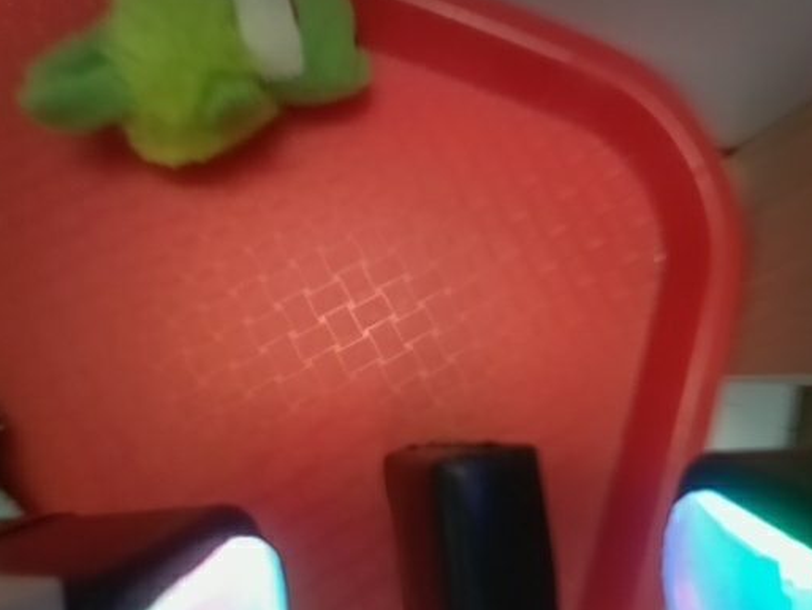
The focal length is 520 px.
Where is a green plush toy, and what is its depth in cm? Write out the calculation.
Position in the image: (193, 61)
Edge pixels: (34, 65), (368, 65)
Size in pixels = 368 - 34 = 334 px
True size ≈ 7.3 cm
Distance from the camera = focal length · true size / size in pixels = 520 · 7.3 / 334 = 11.4 cm
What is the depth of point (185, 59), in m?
0.103
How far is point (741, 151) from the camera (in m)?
0.161
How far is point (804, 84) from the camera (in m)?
0.132
